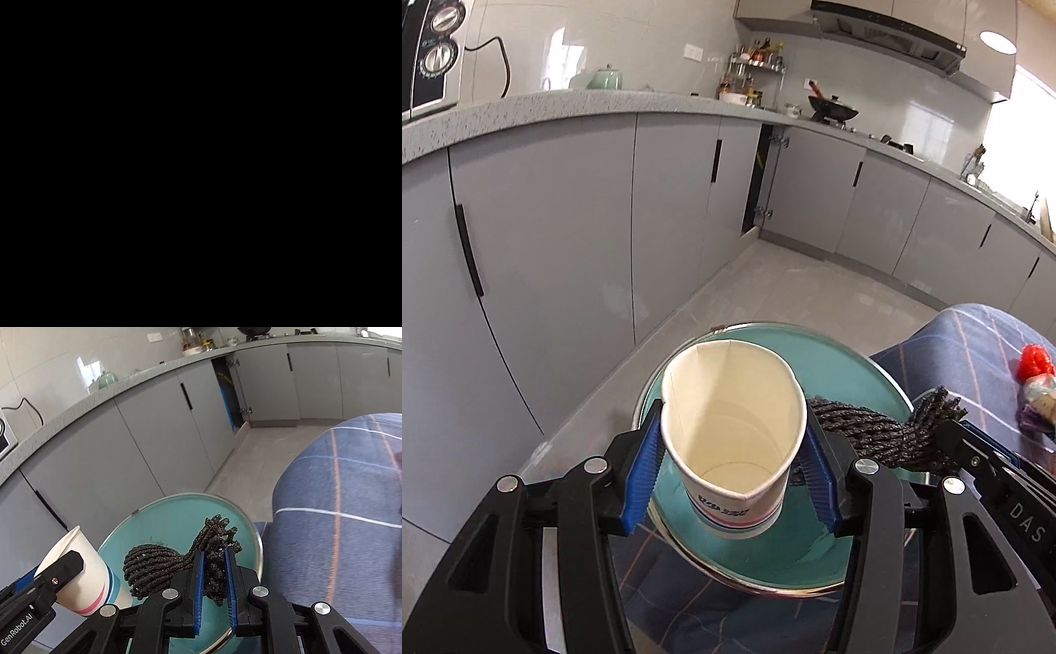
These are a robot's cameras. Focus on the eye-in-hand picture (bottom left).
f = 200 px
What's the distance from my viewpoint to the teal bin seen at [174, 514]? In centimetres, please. about 29.8 cm
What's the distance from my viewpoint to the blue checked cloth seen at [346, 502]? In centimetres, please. about 15.6 cm
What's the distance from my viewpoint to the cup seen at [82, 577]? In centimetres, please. about 13.6 cm
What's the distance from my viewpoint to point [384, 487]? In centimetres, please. about 15.1 cm
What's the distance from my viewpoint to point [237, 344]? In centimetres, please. about 138.4 cm
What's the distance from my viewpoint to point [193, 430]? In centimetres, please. about 102.3 cm
